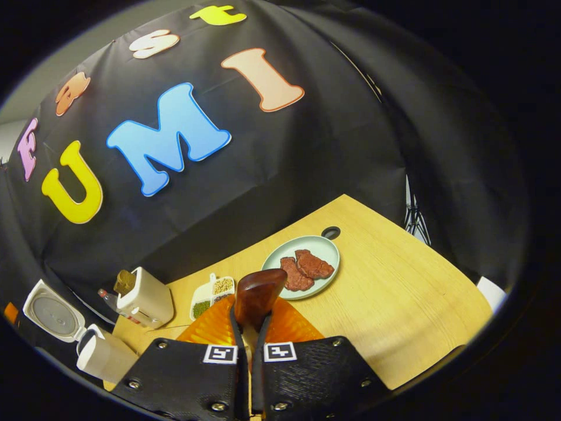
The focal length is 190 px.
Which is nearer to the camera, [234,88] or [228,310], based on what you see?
[228,310]

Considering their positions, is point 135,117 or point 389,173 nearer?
point 135,117

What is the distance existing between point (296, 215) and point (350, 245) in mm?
241

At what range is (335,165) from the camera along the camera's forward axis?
0.597 meters

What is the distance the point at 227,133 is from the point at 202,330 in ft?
1.785

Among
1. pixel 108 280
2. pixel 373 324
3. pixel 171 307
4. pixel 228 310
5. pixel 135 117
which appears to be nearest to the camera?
pixel 228 310

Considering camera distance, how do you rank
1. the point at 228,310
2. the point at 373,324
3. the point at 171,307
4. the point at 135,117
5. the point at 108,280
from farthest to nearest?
1. the point at 108,280
2. the point at 171,307
3. the point at 135,117
4. the point at 373,324
5. the point at 228,310

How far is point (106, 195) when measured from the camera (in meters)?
0.434

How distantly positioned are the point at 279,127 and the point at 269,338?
22.41 inches

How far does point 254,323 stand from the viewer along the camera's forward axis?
0.312 feet

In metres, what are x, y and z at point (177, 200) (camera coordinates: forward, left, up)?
(0.519, 0.318, 0.038)

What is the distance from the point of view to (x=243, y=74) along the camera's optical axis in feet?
1.411

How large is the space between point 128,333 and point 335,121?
1168 millimetres

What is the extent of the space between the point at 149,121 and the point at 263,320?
0.630 meters

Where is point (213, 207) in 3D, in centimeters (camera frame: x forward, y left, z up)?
(55.7, 20.7, 1.0)

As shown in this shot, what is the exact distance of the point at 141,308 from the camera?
1.172 feet

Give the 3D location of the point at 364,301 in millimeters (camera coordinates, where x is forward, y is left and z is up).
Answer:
(297, -170, -193)

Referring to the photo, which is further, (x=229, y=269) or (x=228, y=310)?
(x=229, y=269)

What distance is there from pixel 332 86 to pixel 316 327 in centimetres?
75.1

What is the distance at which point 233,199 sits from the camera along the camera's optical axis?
0.563 meters

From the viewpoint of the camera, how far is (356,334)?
0.242 m

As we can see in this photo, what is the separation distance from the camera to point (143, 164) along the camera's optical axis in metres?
0.450

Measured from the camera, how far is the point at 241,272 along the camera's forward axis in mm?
531
